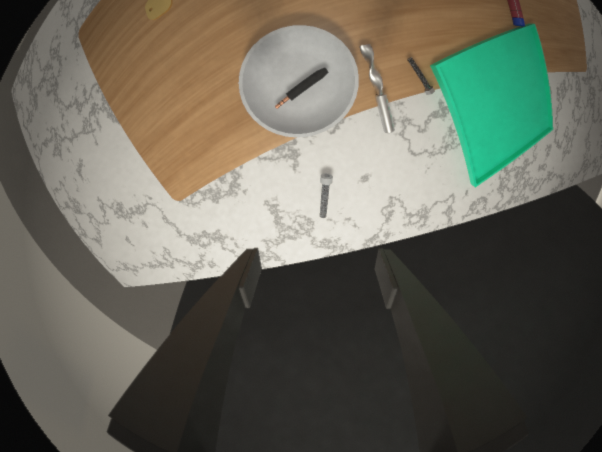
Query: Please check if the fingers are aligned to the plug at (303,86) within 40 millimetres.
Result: no
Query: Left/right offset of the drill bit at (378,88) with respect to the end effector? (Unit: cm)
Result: right by 5.0 centimetres
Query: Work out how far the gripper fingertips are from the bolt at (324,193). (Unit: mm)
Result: roughly 123 millimetres
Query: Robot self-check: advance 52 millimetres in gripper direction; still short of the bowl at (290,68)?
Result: yes
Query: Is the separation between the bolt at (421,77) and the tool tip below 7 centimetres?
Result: no
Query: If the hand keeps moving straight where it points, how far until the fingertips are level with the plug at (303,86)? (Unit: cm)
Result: roughly 9.9 centimetres
